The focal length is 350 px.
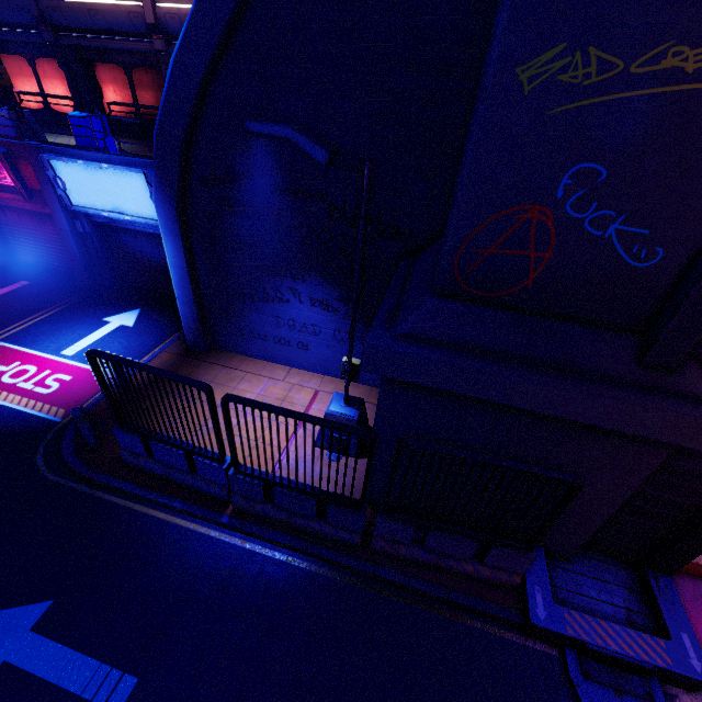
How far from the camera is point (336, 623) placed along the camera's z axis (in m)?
5.54

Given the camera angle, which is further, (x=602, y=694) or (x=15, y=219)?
(x=15, y=219)

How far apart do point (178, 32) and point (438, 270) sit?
586 inches

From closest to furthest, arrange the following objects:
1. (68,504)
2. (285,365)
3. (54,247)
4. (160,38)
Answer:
(68,504) < (285,365) < (160,38) < (54,247)

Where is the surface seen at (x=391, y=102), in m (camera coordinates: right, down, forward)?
(0.70, -4.33, 6.12)

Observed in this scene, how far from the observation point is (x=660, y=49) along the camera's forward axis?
296 cm

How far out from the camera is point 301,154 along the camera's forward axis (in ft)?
22.9

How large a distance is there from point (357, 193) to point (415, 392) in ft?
14.2

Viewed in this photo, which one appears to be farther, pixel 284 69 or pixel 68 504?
pixel 68 504

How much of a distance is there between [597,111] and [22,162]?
15.4m

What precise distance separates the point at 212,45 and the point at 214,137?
1523 millimetres

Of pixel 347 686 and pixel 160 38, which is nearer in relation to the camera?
pixel 347 686

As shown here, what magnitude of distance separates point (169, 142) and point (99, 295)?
8408 millimetres

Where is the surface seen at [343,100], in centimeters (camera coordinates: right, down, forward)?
(-13, -449, 629)

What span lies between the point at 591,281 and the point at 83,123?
547 inches

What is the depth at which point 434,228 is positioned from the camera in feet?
23.2

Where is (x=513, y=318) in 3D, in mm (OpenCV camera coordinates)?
(2090, -415, 4504)

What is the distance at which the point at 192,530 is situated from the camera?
21.4 ft

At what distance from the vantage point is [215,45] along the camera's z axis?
6082 mm

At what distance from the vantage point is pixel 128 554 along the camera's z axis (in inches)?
240

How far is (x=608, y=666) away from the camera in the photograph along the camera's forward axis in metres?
5.23

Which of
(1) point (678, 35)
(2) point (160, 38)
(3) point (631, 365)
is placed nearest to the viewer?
(1) point (678, 35)

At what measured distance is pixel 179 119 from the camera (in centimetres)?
691
